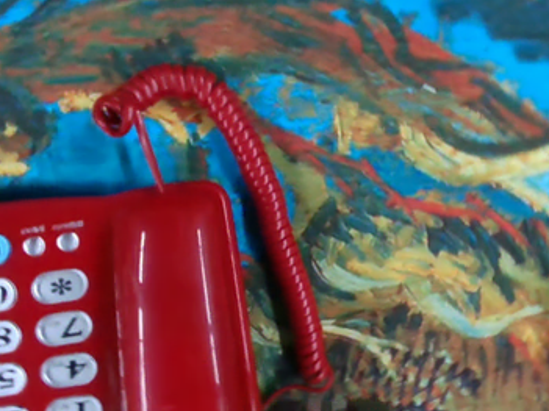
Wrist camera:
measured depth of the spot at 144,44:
13 in
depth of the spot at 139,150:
14 in
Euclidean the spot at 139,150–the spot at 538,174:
8 in
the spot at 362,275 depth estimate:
14 in
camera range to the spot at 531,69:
13 in
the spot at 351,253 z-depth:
14 in
